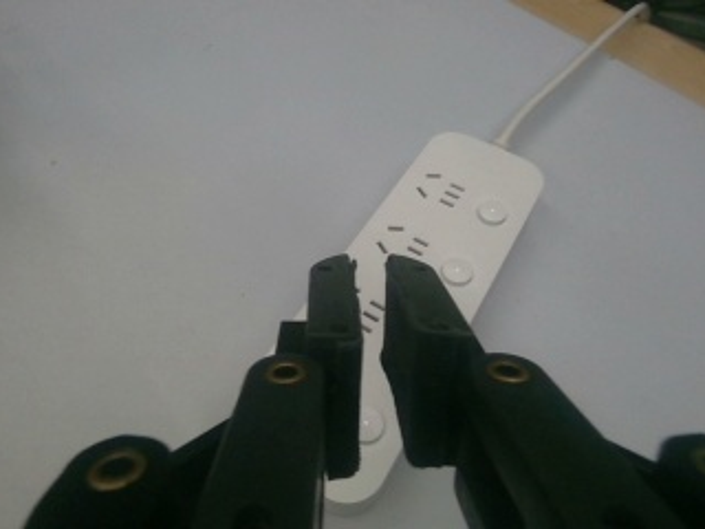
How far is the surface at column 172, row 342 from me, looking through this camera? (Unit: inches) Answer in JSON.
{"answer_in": 9.2}
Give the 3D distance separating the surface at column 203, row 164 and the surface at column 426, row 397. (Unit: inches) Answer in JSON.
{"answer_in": 10.3}
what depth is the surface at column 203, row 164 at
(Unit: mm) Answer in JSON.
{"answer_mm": 301}
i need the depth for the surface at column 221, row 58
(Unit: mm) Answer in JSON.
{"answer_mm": 363}
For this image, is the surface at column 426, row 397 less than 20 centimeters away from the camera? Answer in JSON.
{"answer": true}
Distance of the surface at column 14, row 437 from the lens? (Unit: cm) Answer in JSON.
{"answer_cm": 20.4}
